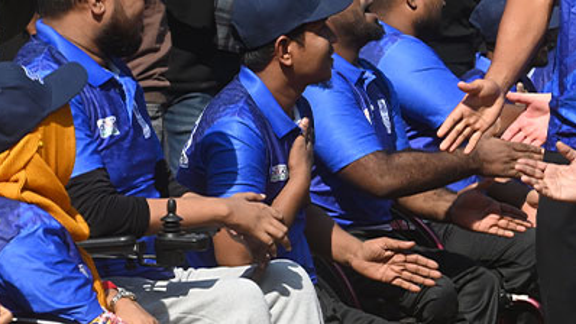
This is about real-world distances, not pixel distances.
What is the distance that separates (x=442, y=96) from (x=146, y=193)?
62.9 inches

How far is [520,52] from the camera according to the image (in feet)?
17.5

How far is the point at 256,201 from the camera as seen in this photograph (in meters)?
5.02

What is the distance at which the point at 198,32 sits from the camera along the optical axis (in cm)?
667

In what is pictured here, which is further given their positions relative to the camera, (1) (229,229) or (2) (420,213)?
(2) (420,213)

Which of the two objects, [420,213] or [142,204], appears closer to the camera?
[142,204]

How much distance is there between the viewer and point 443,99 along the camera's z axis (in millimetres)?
6377

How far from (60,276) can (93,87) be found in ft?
2.71

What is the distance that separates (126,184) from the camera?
16.6ft

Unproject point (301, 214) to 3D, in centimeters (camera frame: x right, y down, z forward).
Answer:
(4, 16, 537)

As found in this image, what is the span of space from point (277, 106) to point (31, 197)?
1178mm

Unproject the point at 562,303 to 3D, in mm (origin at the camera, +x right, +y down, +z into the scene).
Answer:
(824, 425, 5181)

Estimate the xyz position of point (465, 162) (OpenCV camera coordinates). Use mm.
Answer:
(584, 3, 5696)

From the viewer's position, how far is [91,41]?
16.8 feet

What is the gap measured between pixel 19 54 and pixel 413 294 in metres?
1.50

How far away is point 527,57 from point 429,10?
3.94ft

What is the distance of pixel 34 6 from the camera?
670 cm

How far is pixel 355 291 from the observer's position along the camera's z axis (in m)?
5.73

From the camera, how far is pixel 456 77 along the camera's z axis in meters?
6.82

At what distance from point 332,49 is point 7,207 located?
1501mm
